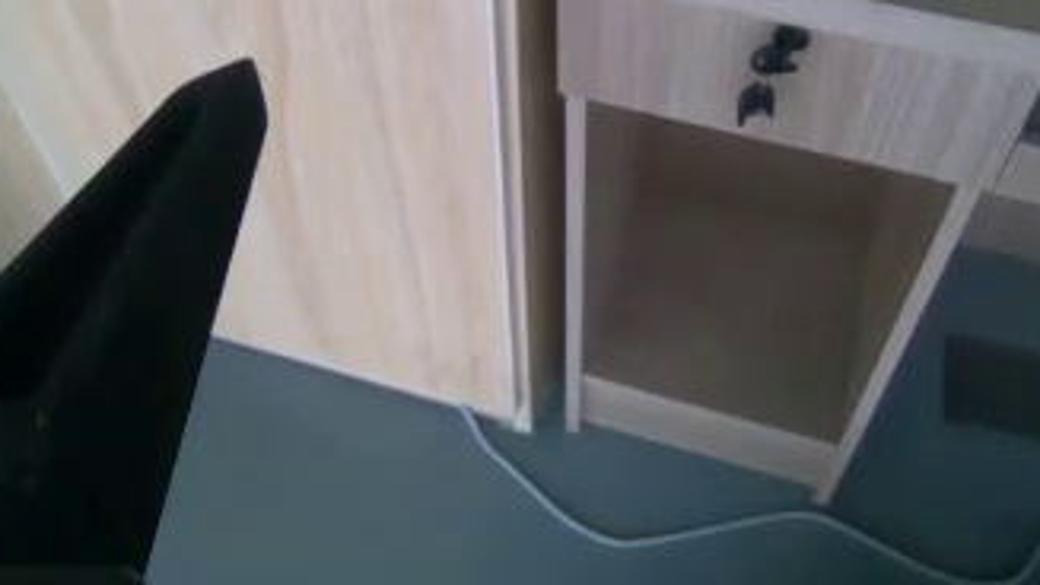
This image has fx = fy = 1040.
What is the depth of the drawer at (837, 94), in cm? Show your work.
True size ≈ 26.8 cm
Edges: (560, 33), (1016, 134)
Size in pixels = √((1016 - 560)² + (134 - 33)²) = 467 px
Distance = focal length × true size / size in pixels = 1040 × 26.8 / 467 = 59.7 cm
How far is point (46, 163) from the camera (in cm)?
88.9
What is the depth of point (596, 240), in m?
0.858
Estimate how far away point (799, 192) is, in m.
1.087
